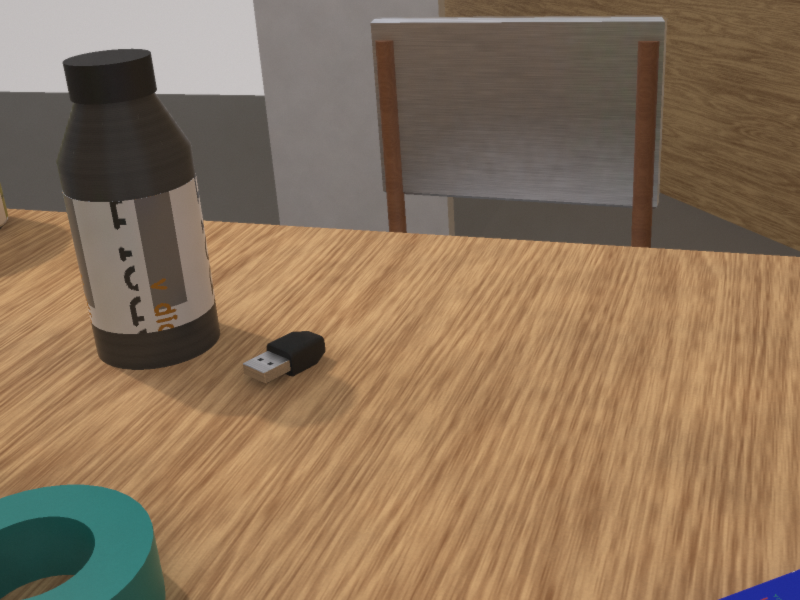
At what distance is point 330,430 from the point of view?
0.321 m

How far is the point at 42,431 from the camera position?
1.091 ft

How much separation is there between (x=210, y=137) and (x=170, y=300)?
4.035 m

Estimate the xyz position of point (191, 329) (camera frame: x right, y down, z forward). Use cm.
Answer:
(-7.8, 1.1, 37.0)

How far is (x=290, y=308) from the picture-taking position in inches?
16.15

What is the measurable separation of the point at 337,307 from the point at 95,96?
12.8 cm

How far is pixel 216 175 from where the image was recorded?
3741mm

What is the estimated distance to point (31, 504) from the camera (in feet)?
0.857

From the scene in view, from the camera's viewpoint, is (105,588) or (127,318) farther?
(127,318)

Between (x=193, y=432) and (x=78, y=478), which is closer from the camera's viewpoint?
(x=78, y=478)

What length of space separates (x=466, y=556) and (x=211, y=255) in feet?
0.831

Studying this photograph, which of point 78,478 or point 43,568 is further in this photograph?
point 78,478

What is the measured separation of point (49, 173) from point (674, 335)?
3.881 metres

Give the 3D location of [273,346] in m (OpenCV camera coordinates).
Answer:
(-0.046, 0.017, 0.357)

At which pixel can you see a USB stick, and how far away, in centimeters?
(286, 356), 35.3 centimeters

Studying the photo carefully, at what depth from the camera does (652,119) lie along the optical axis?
1349mm

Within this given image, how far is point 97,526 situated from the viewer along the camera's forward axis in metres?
0.250

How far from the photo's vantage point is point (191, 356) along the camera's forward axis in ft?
1.225
